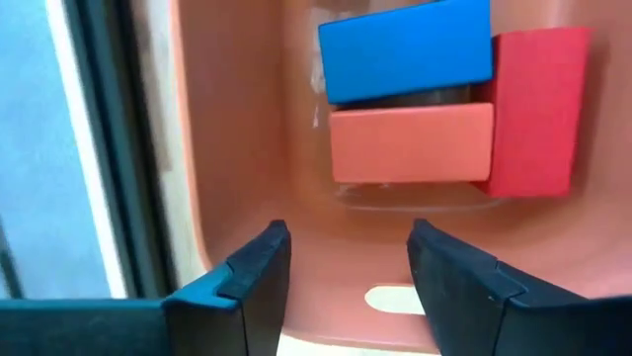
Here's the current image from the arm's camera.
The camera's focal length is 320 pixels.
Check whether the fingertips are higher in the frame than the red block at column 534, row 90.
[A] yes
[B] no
B

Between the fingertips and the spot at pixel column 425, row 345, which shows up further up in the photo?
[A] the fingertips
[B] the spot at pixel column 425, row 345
A

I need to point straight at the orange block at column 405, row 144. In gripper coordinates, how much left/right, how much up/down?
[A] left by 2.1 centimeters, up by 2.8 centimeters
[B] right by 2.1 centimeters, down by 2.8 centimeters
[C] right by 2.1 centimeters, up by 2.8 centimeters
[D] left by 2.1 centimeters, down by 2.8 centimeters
C

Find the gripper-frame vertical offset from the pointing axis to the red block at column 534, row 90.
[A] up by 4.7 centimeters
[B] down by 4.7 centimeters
A

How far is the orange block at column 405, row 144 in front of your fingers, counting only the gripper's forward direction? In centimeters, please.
1.8 centimeters

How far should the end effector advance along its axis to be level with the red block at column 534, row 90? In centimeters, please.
1.7 centimeters

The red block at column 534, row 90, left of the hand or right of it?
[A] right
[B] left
A

